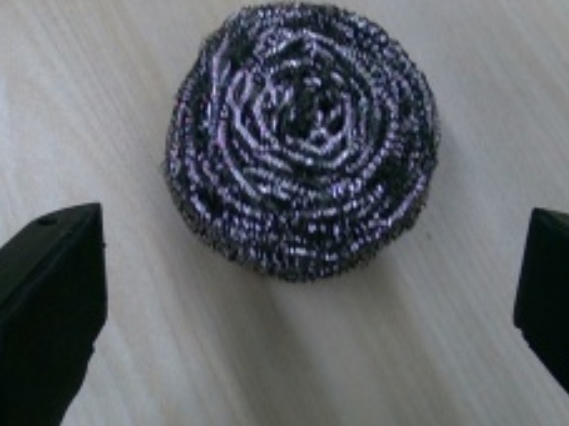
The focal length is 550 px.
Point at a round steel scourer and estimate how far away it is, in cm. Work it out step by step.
Pixel: (304, 136)
Endpoints: (262, 272), (343, 11)
Span in the image = sqrt((343 - 262)^2 + (272 - 11)^2) = 273 px
Actual span: about 5.8 cm
Distance from the camera = focal length * actual span / span in the image = 550 * 5.8 / 273 = 11.7 cm
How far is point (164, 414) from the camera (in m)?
0.140
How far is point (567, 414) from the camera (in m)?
0.137
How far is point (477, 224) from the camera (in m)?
0.143
